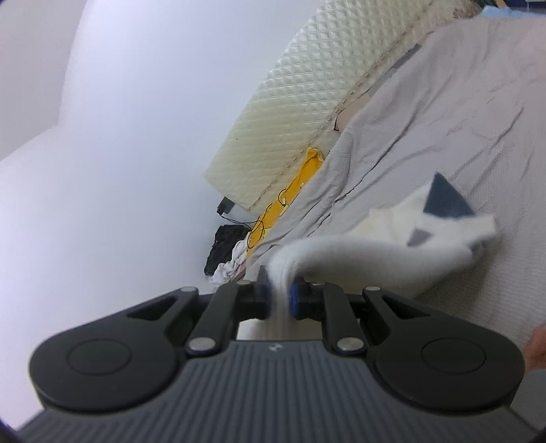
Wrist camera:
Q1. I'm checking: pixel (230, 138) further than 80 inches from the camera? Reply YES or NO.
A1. NO

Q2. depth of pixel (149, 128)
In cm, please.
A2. Maybe 144.6 centimeters.

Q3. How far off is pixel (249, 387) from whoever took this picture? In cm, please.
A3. 4.2 centimeters.

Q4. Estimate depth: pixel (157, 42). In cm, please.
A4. 113.0 centimeters or so.

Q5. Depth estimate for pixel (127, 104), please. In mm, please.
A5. Roughly 1354 millimeters from the viewpoint.

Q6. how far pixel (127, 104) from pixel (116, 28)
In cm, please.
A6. My estimate is 54.7 centimeters.

